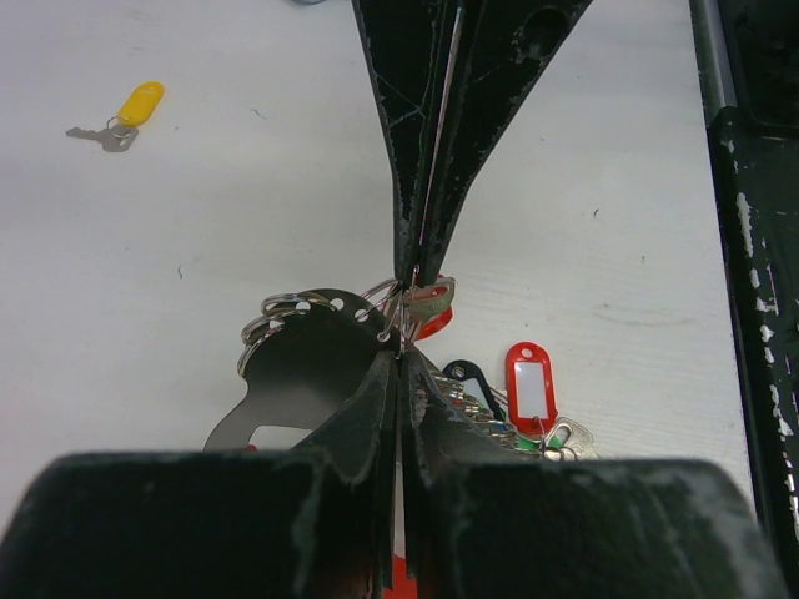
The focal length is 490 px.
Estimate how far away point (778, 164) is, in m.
0.30
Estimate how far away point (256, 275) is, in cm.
28.0
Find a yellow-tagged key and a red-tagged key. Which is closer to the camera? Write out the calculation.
Yellow-tagged key: pixel (145, 96), depth ≈ 35.9 cm
Red-tagged key: pixel (528, 368), depth ≈ 24.4 cm
Comparison: 24.4 < 35.9
Closer to the camera: red-tagged key
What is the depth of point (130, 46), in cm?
39.5
